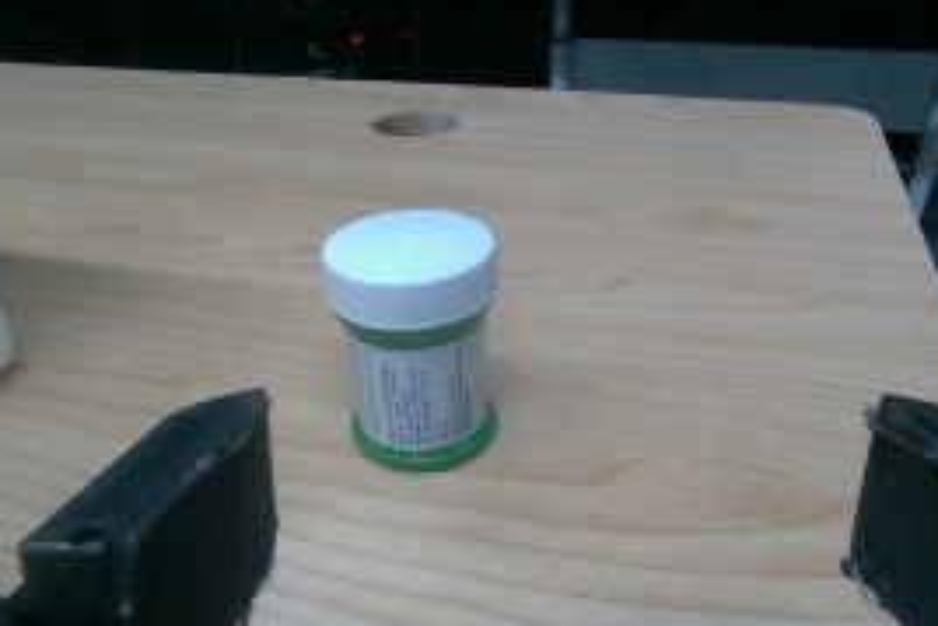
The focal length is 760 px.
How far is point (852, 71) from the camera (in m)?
1.18
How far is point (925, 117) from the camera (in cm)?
120.7
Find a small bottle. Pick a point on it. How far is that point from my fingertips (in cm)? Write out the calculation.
Where the fingertips would meet: at (548, 460), depth ≈ 11.2 cm
Small bottle: at (411, 257), depth ≈ 16.8 cm
Forward = object depth - fingertip depth = 16.8 - 11.2 = 5.6 cm
Right of the fingertips ≈ -2.6 cm
Down from the fingertips ≈ -4.1 cm
Distance = √(forward² + right² + down²) = √(5.6² + (-2.6)² + (-4.1)²) = 7.4 cm
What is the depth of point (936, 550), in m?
0.08
